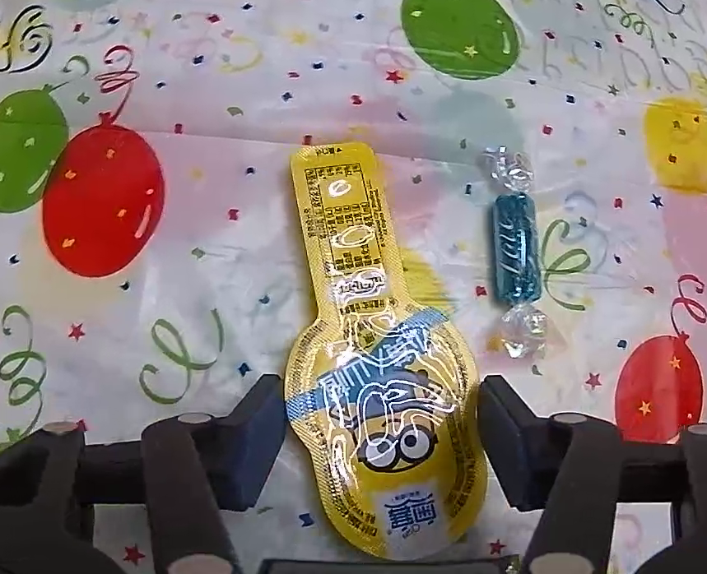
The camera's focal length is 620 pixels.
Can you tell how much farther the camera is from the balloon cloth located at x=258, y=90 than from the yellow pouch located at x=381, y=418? 4.2 centimetres
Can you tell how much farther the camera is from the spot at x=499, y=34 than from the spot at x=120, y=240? 4.0 centimetres
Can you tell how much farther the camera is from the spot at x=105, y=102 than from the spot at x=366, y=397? 3.2 centimetres
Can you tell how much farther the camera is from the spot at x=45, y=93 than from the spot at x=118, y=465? 9.2 centimetres
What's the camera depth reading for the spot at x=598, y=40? 22.4 centimetres
